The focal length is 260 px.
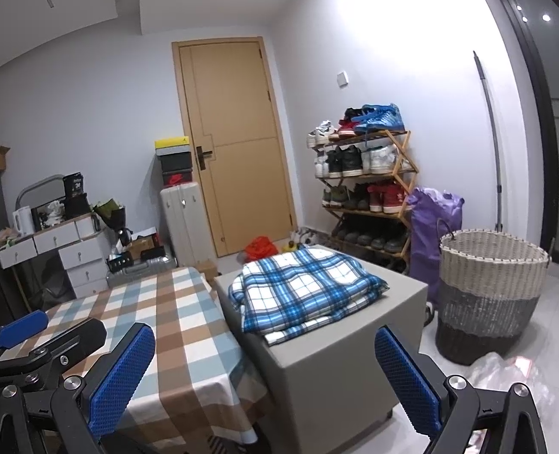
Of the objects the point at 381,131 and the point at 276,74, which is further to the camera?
the point at 276,74

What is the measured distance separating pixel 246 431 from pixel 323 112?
1.898 metres

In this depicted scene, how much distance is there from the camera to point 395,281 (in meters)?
0.495

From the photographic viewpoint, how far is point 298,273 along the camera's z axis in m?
0.486

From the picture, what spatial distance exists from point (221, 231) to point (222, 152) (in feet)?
2.222

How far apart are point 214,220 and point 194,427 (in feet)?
6.409

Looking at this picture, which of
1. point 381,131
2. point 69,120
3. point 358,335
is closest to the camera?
point 358,335

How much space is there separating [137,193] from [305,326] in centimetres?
207.9

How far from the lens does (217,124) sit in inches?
82.86

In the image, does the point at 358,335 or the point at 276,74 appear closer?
the point at 358,335

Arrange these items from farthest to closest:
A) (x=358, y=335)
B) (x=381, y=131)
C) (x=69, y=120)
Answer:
(x=69, y=120) → (x=381, y=131) → (x=358, y=335)

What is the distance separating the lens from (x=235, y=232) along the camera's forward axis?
7.531 feet

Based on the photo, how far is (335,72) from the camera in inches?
60.00

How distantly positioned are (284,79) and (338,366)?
2344mm

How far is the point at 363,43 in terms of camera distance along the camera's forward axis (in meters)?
1.216

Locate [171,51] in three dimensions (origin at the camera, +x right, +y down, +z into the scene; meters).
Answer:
(-0.943, -1.616, 1.865)

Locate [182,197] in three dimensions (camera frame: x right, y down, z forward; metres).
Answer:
(-0.643, -0.207, 1.672)

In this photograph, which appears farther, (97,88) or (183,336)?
(97,88)

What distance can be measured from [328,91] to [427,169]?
91.8 centimetres

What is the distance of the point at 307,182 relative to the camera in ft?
7.389

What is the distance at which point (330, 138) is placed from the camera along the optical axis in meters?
1.343

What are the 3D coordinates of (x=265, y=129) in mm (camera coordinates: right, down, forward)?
(-119, -876, 2255)

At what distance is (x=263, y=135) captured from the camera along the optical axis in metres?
2.256
